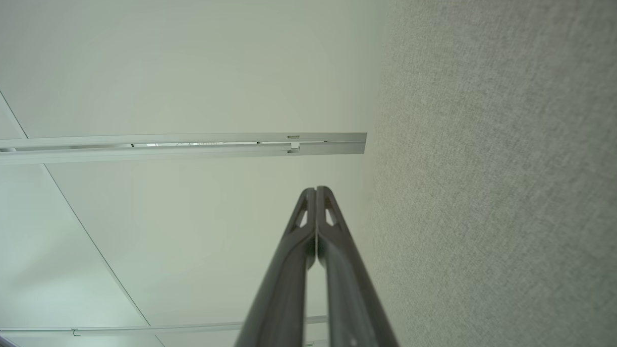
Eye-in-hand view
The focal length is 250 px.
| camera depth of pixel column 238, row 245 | 95.2 centimeters |
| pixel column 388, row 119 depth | 31.7 centimeters |
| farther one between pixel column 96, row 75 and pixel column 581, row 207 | pixel column 96, row 75 |
